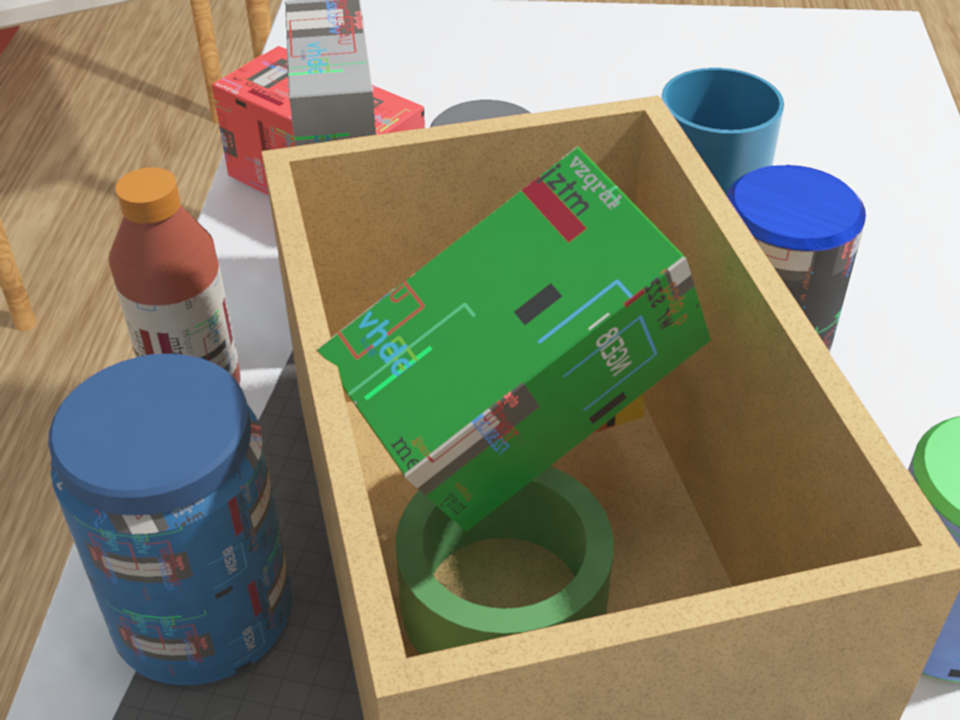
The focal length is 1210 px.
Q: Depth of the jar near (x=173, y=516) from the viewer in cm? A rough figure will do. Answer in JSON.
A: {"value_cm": 48}
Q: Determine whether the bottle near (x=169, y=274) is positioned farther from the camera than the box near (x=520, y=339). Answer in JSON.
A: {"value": true}
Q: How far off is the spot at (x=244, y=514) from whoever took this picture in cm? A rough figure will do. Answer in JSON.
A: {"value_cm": 51}
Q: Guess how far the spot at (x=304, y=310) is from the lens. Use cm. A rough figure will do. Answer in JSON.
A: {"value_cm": 50}
